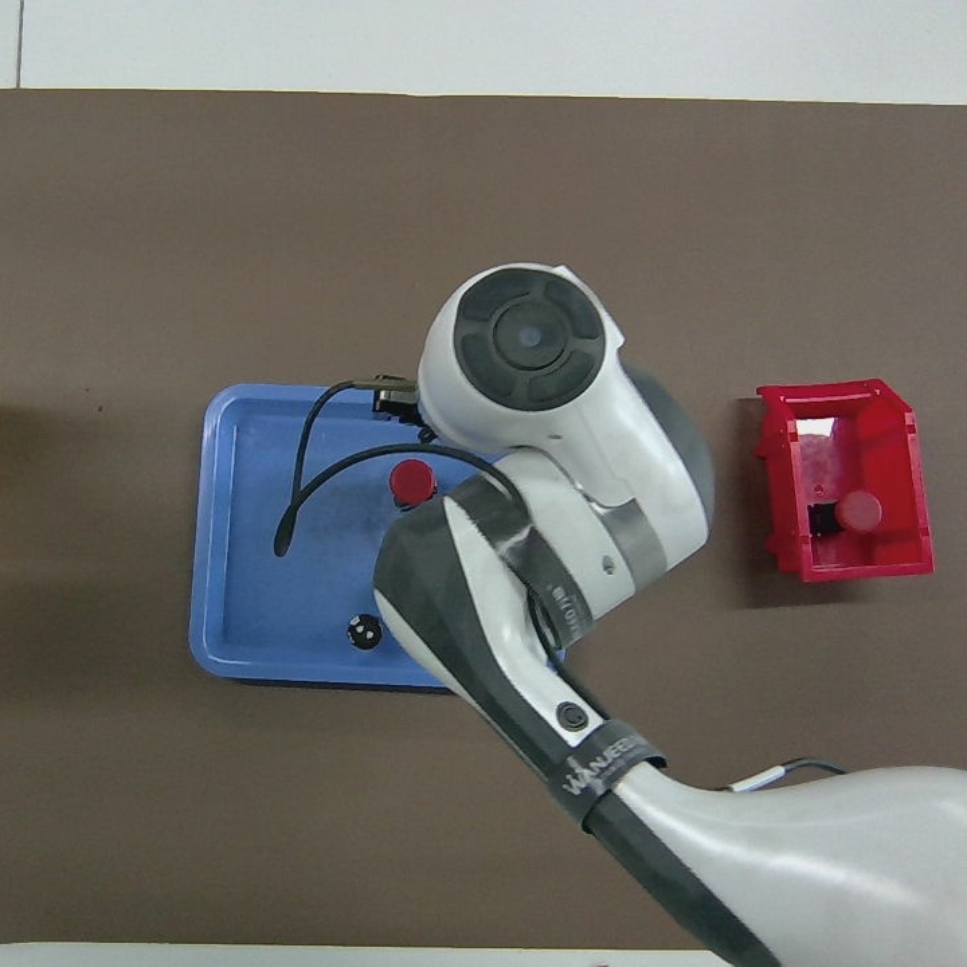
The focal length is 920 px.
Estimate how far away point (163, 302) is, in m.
0.88
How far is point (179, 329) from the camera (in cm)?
88.0
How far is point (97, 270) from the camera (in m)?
0.88
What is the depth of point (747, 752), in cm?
83.2
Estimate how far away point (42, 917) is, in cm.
81.2
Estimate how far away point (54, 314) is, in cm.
87.9
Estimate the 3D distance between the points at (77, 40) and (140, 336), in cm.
30.7
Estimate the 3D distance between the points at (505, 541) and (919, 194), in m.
0.72
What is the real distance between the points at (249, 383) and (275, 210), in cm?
17.2
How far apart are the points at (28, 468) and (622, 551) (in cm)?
62.1
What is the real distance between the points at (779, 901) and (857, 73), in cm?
85.4
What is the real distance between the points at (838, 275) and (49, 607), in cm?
80.7
